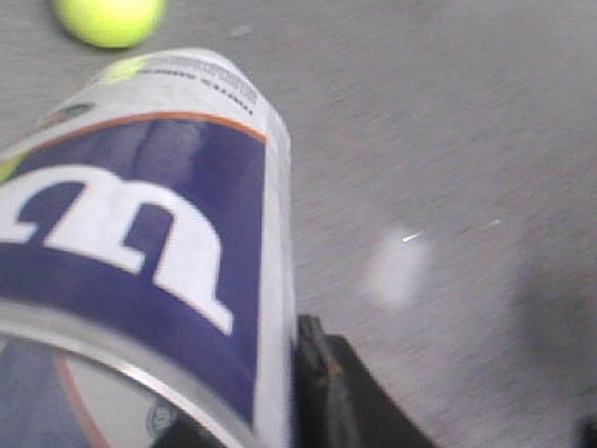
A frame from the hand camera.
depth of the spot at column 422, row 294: 48.8 centimeters.
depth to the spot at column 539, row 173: 61.6 centimeters.
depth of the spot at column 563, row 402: 48.3 centimeters.
